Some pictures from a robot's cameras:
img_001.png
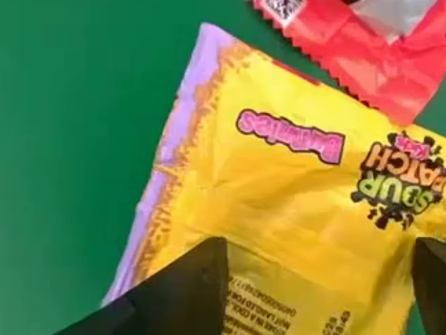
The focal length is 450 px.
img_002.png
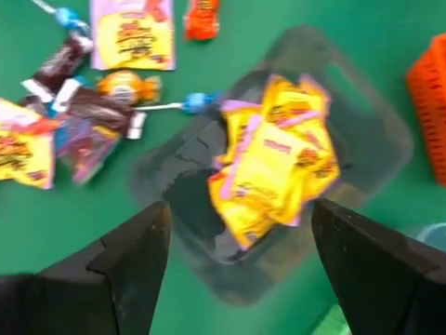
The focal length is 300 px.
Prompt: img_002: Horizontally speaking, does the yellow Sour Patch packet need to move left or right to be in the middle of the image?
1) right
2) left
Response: 1

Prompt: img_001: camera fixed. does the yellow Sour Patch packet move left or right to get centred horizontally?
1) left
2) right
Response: 1

